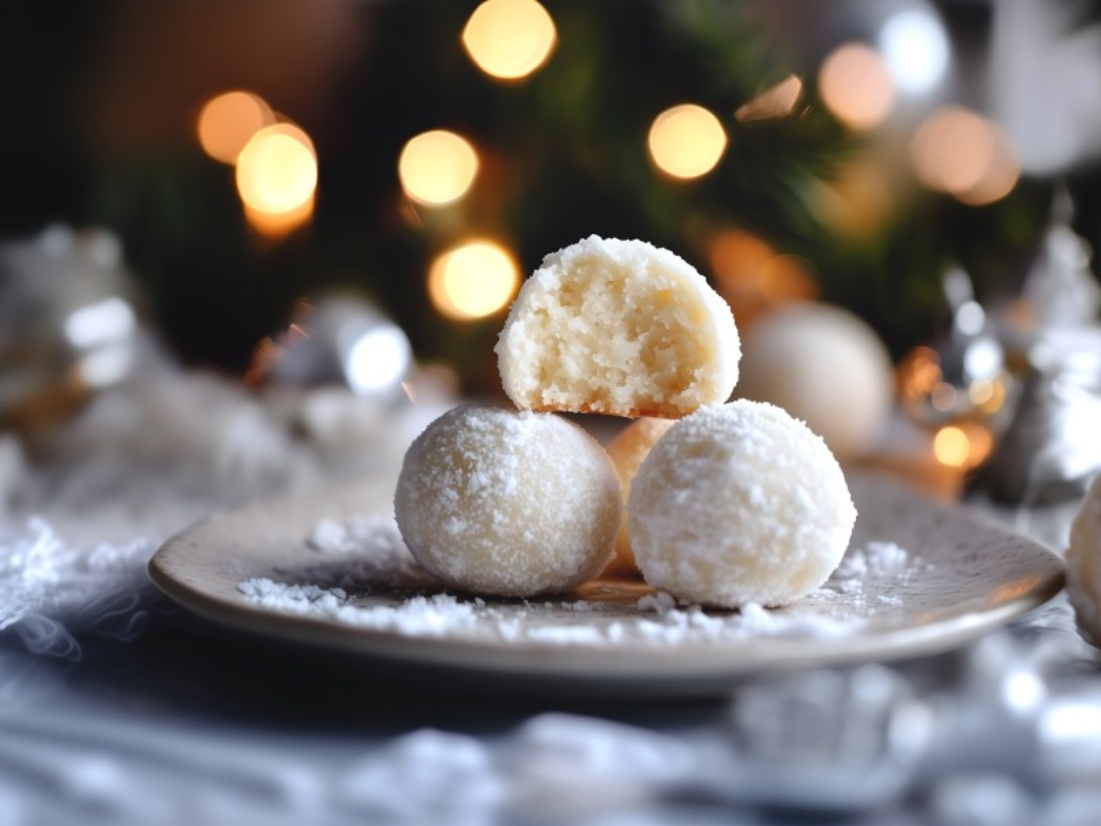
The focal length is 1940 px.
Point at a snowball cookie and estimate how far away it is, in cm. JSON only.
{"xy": [617, 335], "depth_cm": 33.6}
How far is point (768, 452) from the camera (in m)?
0.303
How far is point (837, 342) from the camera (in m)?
0.518
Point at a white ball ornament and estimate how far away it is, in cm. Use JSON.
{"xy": [822, 373], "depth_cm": 51.0}
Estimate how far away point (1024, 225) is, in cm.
55.5
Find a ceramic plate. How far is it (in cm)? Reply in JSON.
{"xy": [604, 620], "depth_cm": 30.0}
